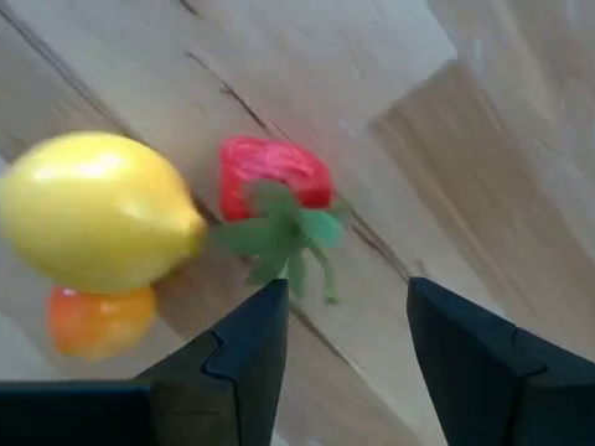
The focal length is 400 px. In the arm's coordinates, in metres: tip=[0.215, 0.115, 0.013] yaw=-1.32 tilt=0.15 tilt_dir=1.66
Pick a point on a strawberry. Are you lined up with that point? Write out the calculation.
Strawberry: pixel (272, 180)
Going straight down, the gripper lands at: (361, 256)
Gap right in the picture ≈ -0.021 m
Gap up in the picture ≈ 0.032 m
Picture right, in the arm's axes = (cos(yaw), sin(yaw)) = (cos(-1.32), sin(-1.32)) = (0.248, -0.969)
Picture up, in the arm's axes = (-sin(yaw), cos(yaw)) = (0.969, 0.248)
Move = gap right × picture right + gap up × picture up = -0.021 × (0.248, -0.969) + 0.032 × (0.969, 0.248) = (0.026, 0.028) m
New position = tip + move = (0.215, 0.115) + (0.026, 0.028) = (0.241, 0.143) m
Length of the move = √(0.026² + 0.028²) = 0.038 m
Lined up (within 0.02 m)? 0.038 ≥ 0.02, so no
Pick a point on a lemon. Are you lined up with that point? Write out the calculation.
Lemon: pixel (96, 211)
Going straight down, the gripper lands at: (361, 256)
Gap right in the picture ≈ -0.064 m
Gap up in the picture ≈ 0.025 m
Picture right, in the arm's axes = (cos(yaw), sin(yaw)) = (cos(-1.32), sin(-1.32)) = (0.248, -0.969)
Picture up, in the arm's axes = (-sin(yaw), cos(yaw)) = (0.969, 0.248)
Move = gap right × picture right + gap up × picture up = -0.064 × (0.248, -0.969) + 0.025 × (0.969, 0.248) = (0.008, 0.068) m
New position = tip + move = (0.215, 0.115) + (0.008, 0.068) = (0.223, 0.183) m
Length of the move = √(0.008² + 0.068²) = 0.068 m
Lined up (within 0.02 m)? 0.068 ≥ 0.02, so no
